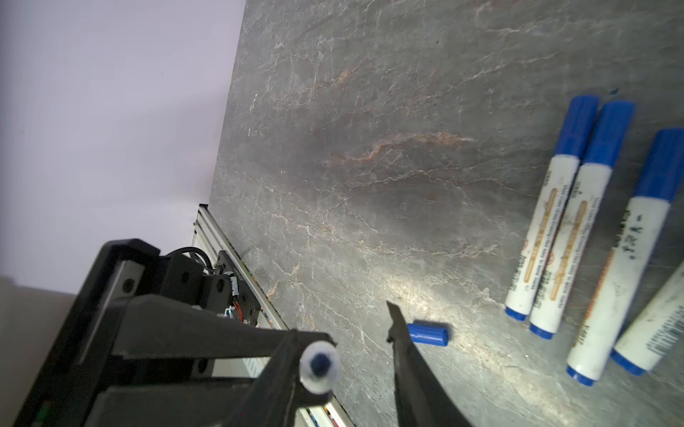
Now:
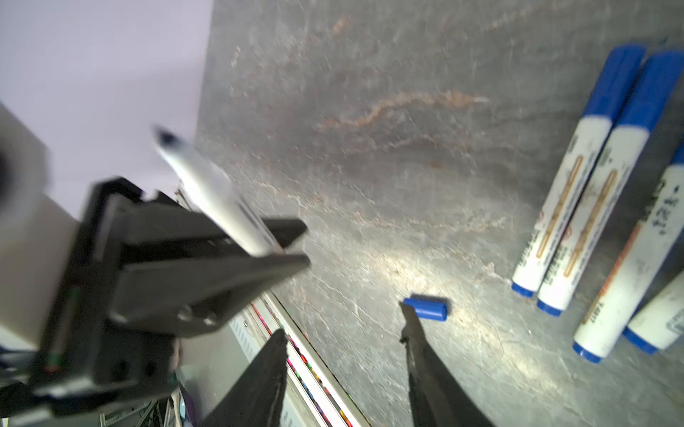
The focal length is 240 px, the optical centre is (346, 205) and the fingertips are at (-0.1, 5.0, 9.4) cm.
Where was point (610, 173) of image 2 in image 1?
[581, 203]
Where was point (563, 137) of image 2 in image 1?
[540, 172]
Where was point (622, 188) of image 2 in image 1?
[593, 217]
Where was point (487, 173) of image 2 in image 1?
[477, 204]
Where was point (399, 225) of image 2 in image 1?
[400, 252]
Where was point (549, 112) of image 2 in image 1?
[526, 150]
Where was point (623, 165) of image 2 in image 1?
[592, 196]
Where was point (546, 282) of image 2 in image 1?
[536, 306]
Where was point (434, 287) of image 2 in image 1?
[435, 312]
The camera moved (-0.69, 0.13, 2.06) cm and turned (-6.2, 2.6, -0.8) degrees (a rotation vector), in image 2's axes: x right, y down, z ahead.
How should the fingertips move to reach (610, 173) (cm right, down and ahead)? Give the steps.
Match in image 1: (581, 203)
Lens distortion: small
Without the rotation = (581, 203) rotated by (6.2, -2.6, 0.8) degrees = (562, 181)
Shift in x = 562 - 610 = -48 px
Pixels from centre = 562 - 346 = 216 px
Depth = (focal length * move right - pixels from centre * move ahead) / shift = (240 * (-0.69) - 216 * 2.06) / (-48) = (-165.6 - 444.96) / (-48) = -610.56 / (-48) = 12.7 cm
Right of the camera = (x - centre x) * depth / focal length = (610 - 346) * 12.7 / 240 = 14.0 cm
Down from the camera = (y - centre y) * depth / focal length = (173 - 205) * 12.7 / 240 = -1.7 cm
From the fingertips = (right, down, depth) - fingertips = (14.0, -1.7, 12.7) - (-0.1, 5.0, 9.4) = (14.1, -6.7, 3.3) cm
Would closing now pinch that exact spot? no
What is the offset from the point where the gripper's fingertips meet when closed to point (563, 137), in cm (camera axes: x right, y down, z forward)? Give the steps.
Match in image 1: (540, 172)
Lens distortion: small
Without the rotation = (540, 172) rotated by (6.2, -2.6, 0.8) degrees = (527, 149)
Shift in x = 527 - 563 = -36 px
Pixels from centre = 527 - 346 = 181 px
Depth = (focal length * move right - pixels from centre * move ahead) / shift = (240 * (-0.69) - 181 * 2.06) / (-36) = (-165.6 - 372.86) / (-36) = -538.46 / (-36) = 15.0 cm
Right of the camera: about 13.6 cm
Down from the camera: about -4.0 cm
From the fingertips = (right, down, depth) - fingertips = (13.6, -4.0, 15.0) - (-0.1, 5.0, 9.4) = (13.7, -9.0, 5.6) cm
Would closing now pinch that exact spot? no
